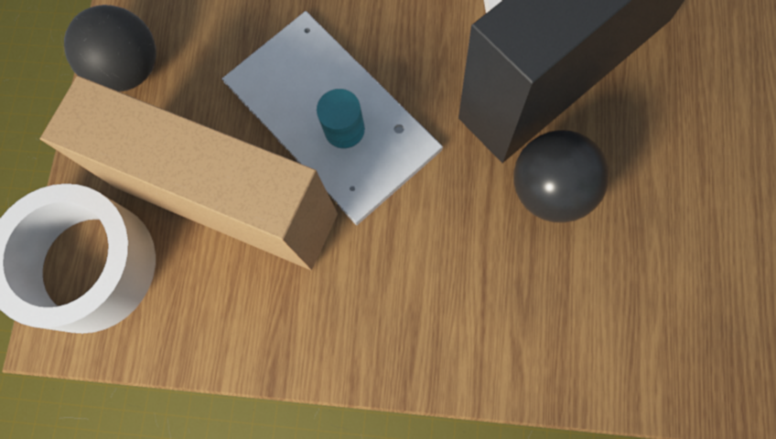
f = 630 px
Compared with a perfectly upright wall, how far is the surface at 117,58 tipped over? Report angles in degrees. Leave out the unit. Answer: 38
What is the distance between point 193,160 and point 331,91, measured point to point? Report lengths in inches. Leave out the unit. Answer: 4.8
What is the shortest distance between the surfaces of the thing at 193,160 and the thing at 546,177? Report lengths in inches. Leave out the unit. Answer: 5.2
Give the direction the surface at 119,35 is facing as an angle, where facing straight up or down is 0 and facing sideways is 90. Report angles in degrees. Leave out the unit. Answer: 37
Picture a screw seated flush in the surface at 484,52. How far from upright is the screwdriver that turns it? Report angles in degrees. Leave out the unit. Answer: 90
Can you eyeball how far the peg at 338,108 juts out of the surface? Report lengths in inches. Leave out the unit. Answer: 1.5
